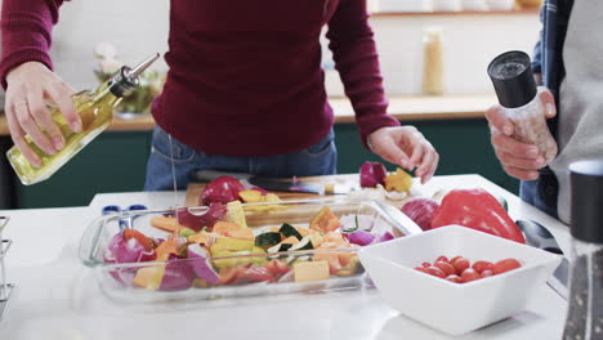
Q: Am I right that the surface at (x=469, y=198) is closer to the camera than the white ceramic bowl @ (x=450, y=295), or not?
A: no
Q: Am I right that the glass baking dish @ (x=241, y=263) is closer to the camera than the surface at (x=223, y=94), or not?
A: yes
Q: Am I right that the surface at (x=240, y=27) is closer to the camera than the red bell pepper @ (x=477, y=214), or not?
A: no
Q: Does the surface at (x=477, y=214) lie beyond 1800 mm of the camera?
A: no
